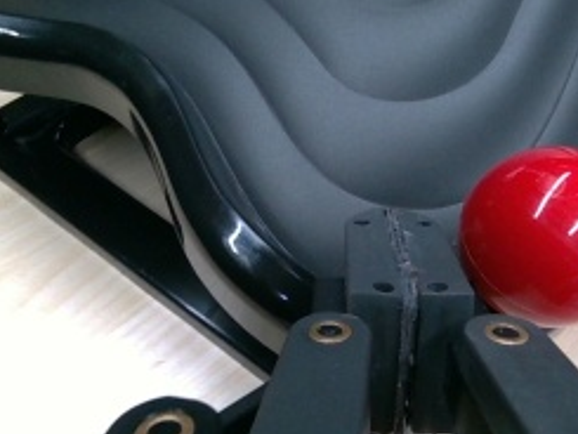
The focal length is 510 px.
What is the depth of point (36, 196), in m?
0.237
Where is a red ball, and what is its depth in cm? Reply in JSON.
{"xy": [555, 225], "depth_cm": 9.7}
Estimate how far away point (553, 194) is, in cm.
10.1
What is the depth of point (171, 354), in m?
0.213
